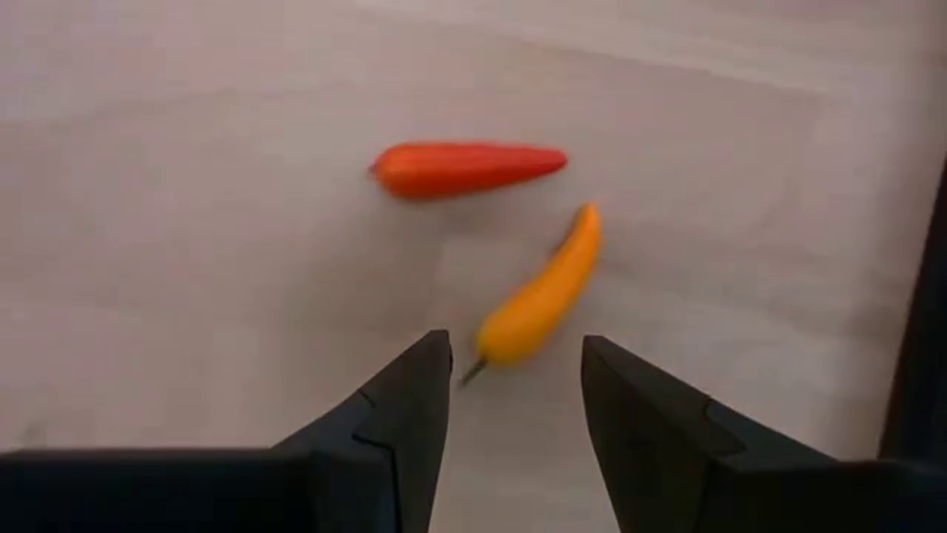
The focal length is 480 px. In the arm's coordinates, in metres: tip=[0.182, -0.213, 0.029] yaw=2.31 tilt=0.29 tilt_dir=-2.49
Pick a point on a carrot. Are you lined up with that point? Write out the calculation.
Carrot: at (422, 169)
Spot straight below the gripper: (511, 331)
Offset right in the image ≈ -0.025 m
Offset up in the image ≈ 0.044 m
Image right, in the arm's axes = (cos(yaw), sin(yaw)) = (cos(2.31), sin(2.31)) = (-0.674, 0.739)
Image up, in the arm's axes = (-sin(yaw), cos(yaw)) = (-0.739, -0.674)
Move = offset right · image right + offset up · image up = -0.025 · (-0.674, 0.739) + 0.044 · (-0.739, -0.674) = (-0.016, -0.048) m
Goal = tip + move = (0.182, -0.213) + (-0.016, -0.048) = (0.166, -0.261) m
Length of the move = √((-0.016)² + (-0.048)²) = 0.051 m
Lined up (within 0.02 m)? 0.051 ≥ 0.02, so no
